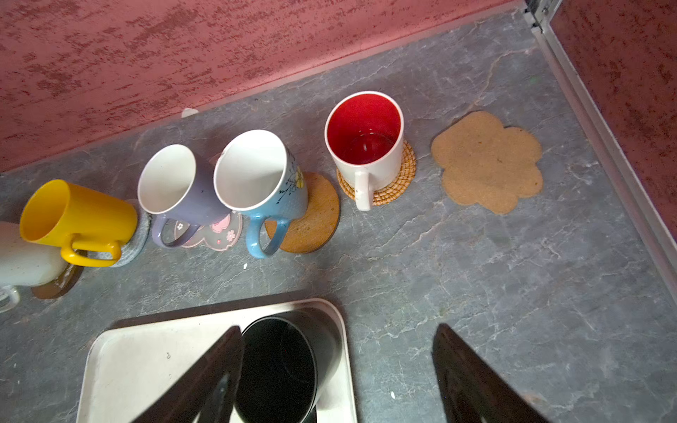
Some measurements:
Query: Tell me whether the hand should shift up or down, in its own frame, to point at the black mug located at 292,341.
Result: It's down.
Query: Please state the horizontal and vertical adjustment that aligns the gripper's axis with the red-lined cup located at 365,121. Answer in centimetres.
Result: Shift 3.7 cm right and 4.5 cm up.
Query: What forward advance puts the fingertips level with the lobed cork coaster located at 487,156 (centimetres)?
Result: The lobed cork coaster located at 487,156: 22.7 cm.
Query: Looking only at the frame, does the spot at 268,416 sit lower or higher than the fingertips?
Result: In the frame, the spot at 268,416 appears lower than the fingertips.
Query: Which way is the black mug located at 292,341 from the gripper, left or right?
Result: Left for the black mug located at 292,341.
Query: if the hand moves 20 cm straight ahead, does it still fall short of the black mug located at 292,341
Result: no
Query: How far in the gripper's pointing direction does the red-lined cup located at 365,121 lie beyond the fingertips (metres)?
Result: 0.252 m from the fingertips.
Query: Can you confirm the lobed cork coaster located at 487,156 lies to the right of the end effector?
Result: yes
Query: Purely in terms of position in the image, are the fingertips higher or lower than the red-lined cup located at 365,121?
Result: The fingertips are lower in the image.
